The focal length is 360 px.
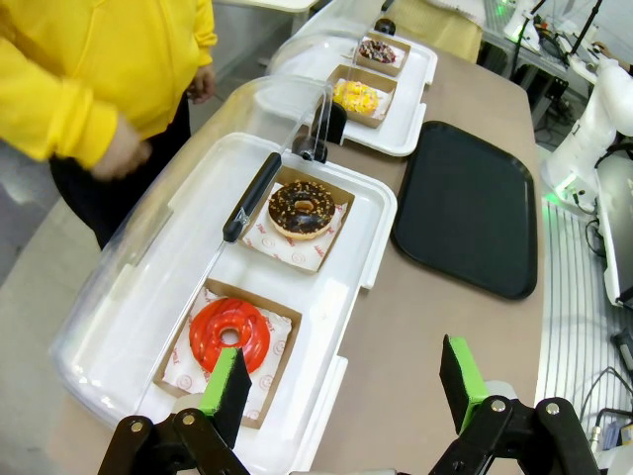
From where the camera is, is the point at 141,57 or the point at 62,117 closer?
the point at 62,117

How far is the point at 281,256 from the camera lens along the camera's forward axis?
469mm

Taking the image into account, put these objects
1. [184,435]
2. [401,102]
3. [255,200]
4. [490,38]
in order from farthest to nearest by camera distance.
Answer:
[490,38]
[401,102]
[255,200]
[184,435]

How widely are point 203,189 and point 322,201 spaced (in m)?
0.18

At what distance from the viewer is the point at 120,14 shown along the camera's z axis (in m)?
0.38

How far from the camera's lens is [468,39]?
3.221 ft

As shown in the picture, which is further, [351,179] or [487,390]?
[351,179]

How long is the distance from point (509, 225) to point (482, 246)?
0.09 m

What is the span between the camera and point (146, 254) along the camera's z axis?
1.454 ft

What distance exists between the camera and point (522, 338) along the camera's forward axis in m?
0.47

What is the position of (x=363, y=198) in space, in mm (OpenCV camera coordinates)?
(73, -68, 547)

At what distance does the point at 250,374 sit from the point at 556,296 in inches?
26.18

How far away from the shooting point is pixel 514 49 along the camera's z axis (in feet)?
4.20

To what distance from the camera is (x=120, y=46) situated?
412 millimetres

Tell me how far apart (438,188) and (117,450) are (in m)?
0.60

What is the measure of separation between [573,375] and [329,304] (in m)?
0.56

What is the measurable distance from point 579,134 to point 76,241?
1.84m

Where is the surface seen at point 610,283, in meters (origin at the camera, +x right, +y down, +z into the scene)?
(0.673, 0.093, 0.619)

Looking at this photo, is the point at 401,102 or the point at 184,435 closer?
the point at 184,435

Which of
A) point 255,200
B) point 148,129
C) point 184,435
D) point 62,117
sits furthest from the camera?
point 148,129

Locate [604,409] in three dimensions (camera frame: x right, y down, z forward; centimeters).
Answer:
(60.4, 34.8, 51.3)

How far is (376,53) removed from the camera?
737mm

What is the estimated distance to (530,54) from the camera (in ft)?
4.21
